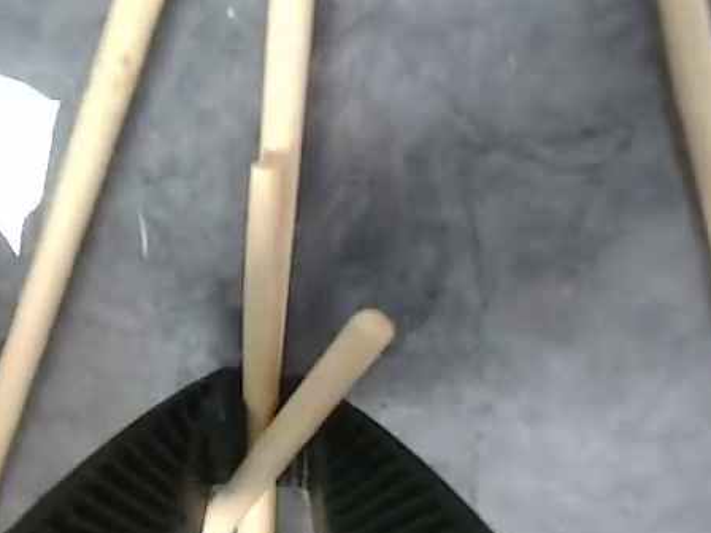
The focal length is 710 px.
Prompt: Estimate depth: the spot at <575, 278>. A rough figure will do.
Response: around 5 inches

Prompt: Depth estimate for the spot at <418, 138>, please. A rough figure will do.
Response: around 4 inches

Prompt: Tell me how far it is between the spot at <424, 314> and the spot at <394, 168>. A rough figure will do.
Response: around 1 inch

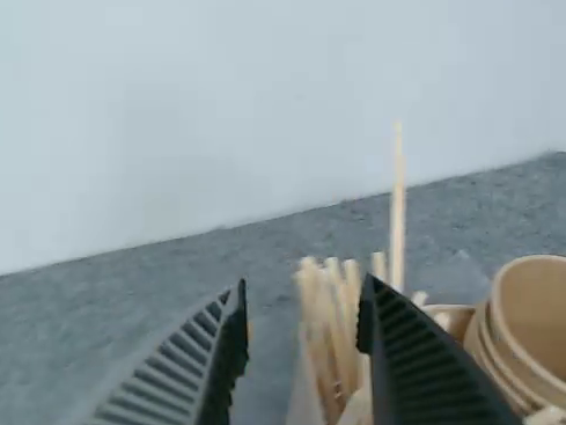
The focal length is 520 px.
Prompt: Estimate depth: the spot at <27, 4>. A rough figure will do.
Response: around 12 inches

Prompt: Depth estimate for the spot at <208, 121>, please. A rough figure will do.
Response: around 17 inches

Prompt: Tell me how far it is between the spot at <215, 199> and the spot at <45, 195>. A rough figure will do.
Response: around 6 inches

